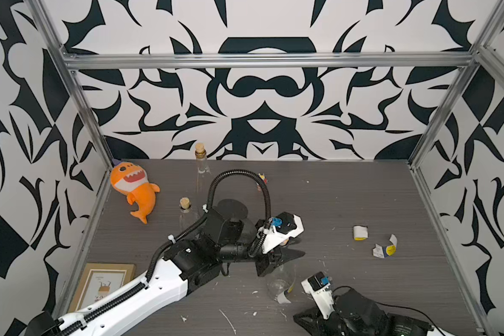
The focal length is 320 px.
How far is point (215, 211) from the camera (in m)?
0.55
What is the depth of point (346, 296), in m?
0.62
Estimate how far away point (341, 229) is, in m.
1.05
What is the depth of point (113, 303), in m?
0.45
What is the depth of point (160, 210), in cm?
112.0
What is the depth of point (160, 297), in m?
0.49
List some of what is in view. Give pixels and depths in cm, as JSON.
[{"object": "small clear bottle with cork", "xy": [185, 203], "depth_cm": 76.5}, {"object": "orange shark plush toy", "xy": [138, 191], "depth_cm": 106.1}]
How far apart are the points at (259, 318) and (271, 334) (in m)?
0.05
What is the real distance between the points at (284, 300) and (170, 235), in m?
0.36
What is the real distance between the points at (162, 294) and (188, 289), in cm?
5.5
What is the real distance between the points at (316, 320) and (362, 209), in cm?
53.5
